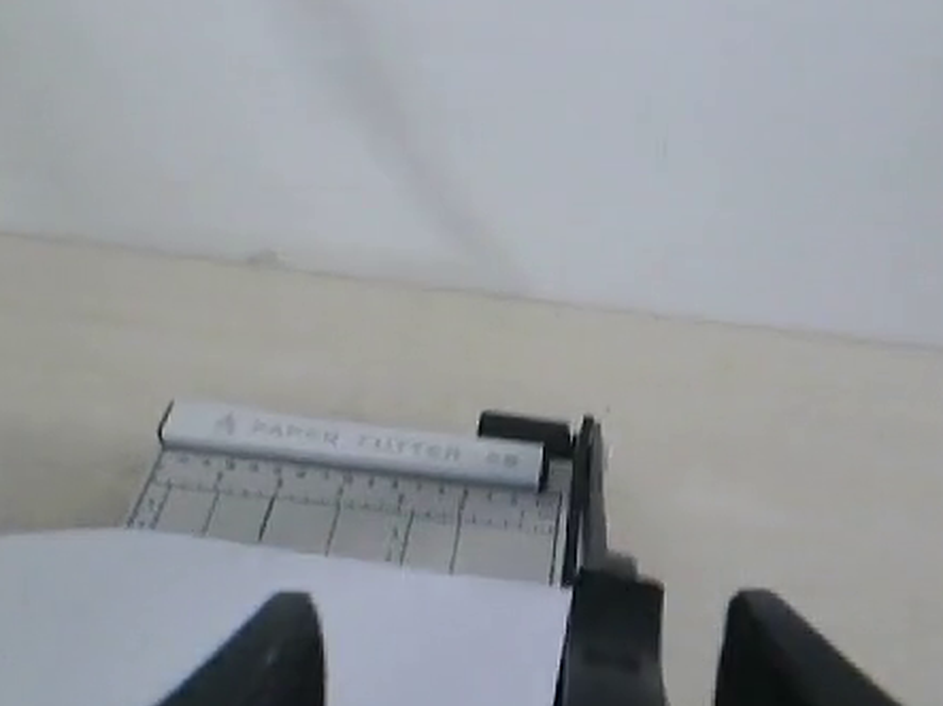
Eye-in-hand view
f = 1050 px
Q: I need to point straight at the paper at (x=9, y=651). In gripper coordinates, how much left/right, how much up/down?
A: left 18.8cm and down 15.5cm
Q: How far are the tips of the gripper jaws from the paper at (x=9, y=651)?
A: 33.6cm
